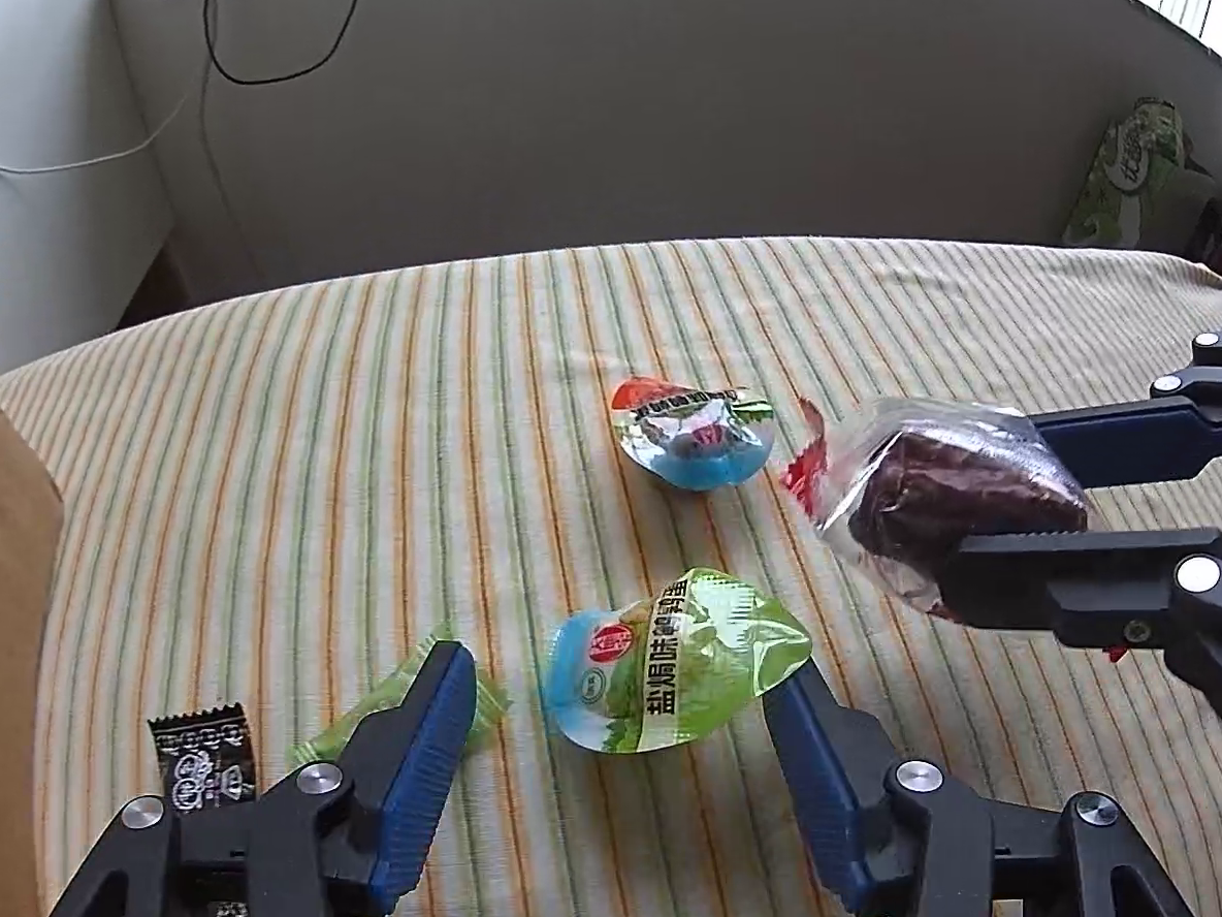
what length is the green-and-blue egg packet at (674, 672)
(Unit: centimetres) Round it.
5 cm end to end.
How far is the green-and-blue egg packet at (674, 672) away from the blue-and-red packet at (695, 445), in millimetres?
~58 mm
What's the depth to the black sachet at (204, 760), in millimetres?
Estimated at 107 mm.
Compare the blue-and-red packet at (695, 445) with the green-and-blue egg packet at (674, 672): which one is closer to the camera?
That's the green-and-blue egg packet.
